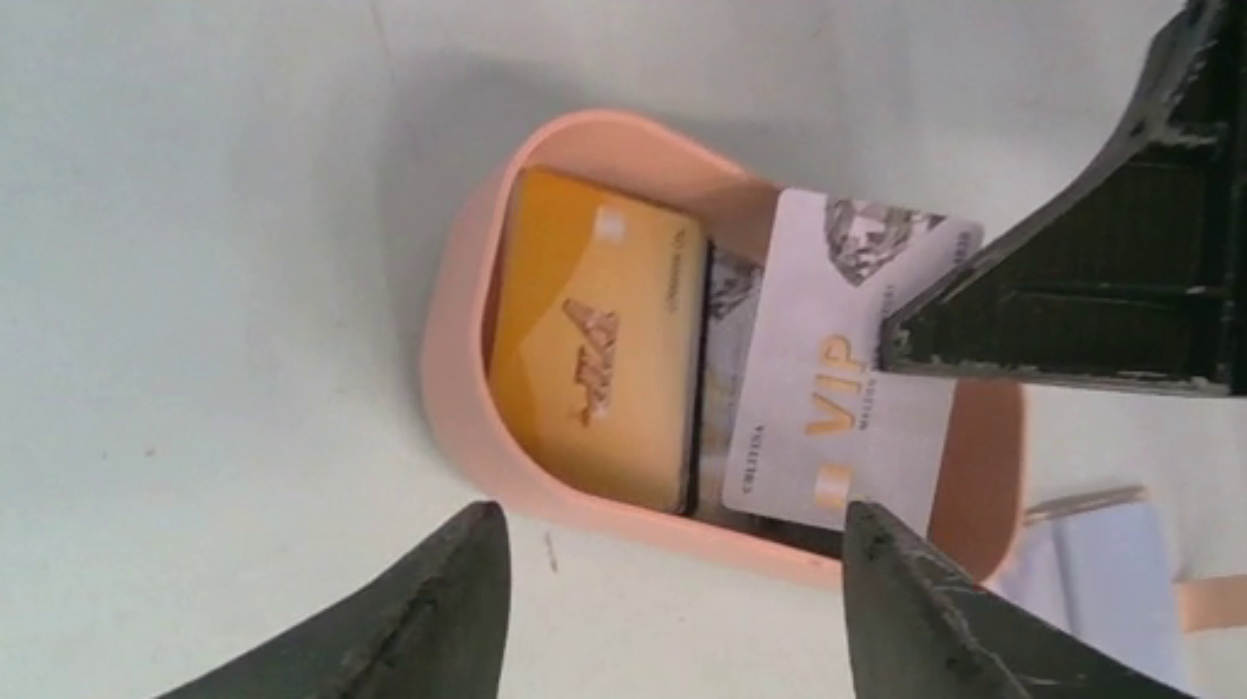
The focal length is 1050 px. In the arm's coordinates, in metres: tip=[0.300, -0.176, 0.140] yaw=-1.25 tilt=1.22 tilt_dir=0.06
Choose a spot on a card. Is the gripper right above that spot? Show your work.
Card: at (842, 426)
Going straight down, the gripper lands at: (369, 589)
Offset right in the image ≈ 0.101 m
Offset up in the image ≈ 0.042 m
Image right, in the arm's axes = (cos(yaw), sin(yaw)) = (cos(-1.25), sin(-1.25)) = (0.315, -0.949)
Image up, in the arm's axes = (-sin(yaw), cos(yaw)) = (0.949, 0.315)
Move = offset right × image right + offset up × image up = 0.101 × (0.315, -0.949) + 0.042 × (0.949, 0.315) = (0.072, -0.083) m
New position = tip + move = (0.300, -0.176) + (0.072, -0.083) = (0.372, -0.259) m
Length of the move = √(0.072² + (-0.083)²) = 0.110 m
Lined up (within 0.02 m)? 0.110 ≥ 0.02, so no
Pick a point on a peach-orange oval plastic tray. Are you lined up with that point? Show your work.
Peach-orange oval plastic tray: at (605, 145)
Going straight down, the gripper lands at: (369, 589)
Offset right in the image ≈ 0.041 m
Offset up in the image ≈ 0.115 m
Image right, in the arm's axes = (cos(yaw), sin(yaw)) = (cos(-1.25), sin(-1.25)) = (0.315, -0.949)
Image up, in the arm's axes = (-sin(yaw), cos(yaw)) = (0.949, 0.315)
Move = offset right × image right + offset up × image up = 0.041 × (0.315, -0.949) + 0.115 × (0.949, 0.315) = (0.122, -0.003) m
New position = tip + move = (0.300, -0.176) + (0.122, -0.003) = (0.422, -0.179) m
Length of the move = √(0.122² + (-0.003)²) = 0.122 m
Lined up (within 0.02 m)? 0.122 ≥ 0.02, so no
